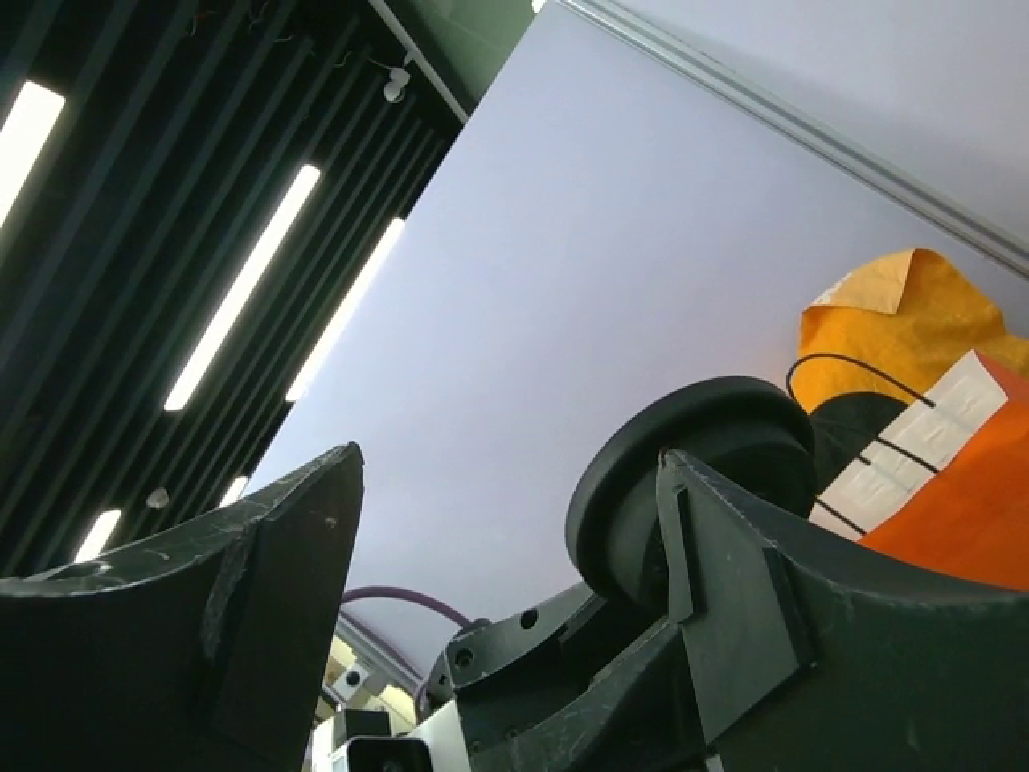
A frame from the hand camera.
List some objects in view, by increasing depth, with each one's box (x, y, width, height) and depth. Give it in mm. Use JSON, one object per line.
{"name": "orange fabric", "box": [862, 362, 167, 228], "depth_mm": 437}
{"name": "orange fabric", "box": [793, 249, 236, 163], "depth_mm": 740}
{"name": "white ceiling light", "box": [0, 82, 66, 145], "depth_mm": 1619}
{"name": "white security camera", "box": [383, 68, 29, 35], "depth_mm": 2488}
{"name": "white ceiling light", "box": [74, 510, 48, 53], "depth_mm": 2642}

